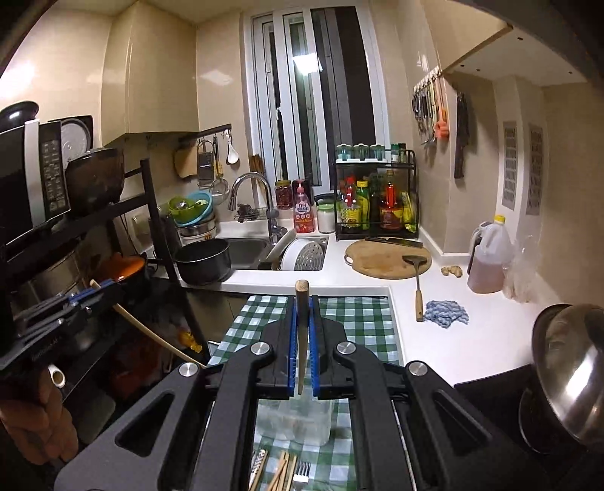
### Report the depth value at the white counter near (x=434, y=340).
46.2 cm

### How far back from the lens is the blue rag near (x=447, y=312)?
50.4 cm

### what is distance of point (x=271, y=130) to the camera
125.6 cm

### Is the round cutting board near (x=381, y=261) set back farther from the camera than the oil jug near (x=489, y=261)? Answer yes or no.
yes

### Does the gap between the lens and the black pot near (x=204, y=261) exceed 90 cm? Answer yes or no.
no

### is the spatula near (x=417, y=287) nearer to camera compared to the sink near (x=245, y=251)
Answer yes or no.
yes

